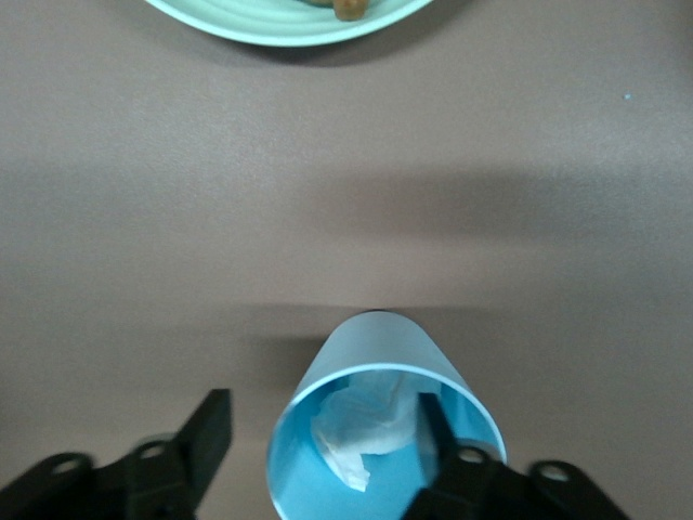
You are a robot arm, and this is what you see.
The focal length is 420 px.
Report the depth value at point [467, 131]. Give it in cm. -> 18.8
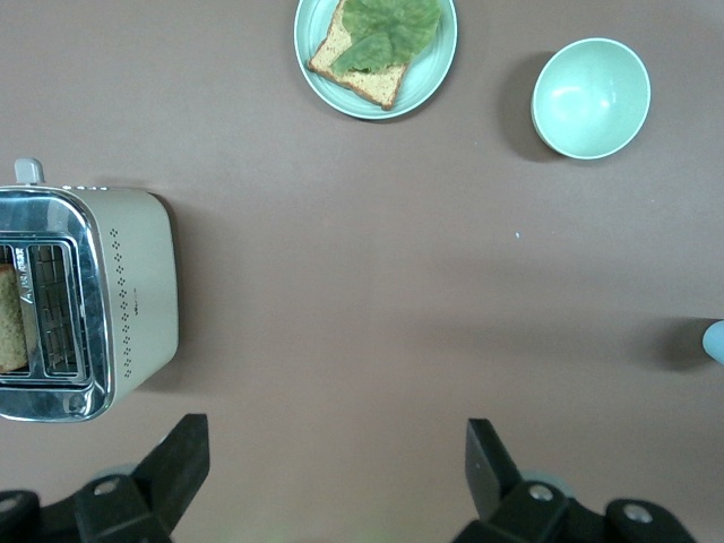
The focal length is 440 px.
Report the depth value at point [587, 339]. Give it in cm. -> 61.6
